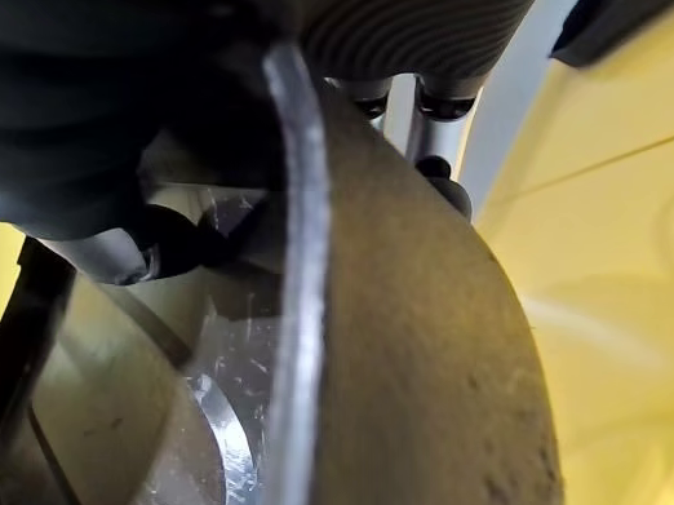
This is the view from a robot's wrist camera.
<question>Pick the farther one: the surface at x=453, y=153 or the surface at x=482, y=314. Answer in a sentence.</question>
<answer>Of the surface at x=453, y=153 and the surface at x=482, y=314, the camera is farther from the surface at x=453, y=153.</answer>
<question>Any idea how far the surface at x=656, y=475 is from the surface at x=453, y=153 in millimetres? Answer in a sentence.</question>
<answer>The direct distance between the surface at x=656, y=475 and the surface at x=453, y=153 works out to 170 mm.</answer>
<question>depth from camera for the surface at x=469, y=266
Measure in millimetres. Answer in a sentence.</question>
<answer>Along the camera's viewing axis, the surface at x=469, y=266 is 69 mm out.</answer>
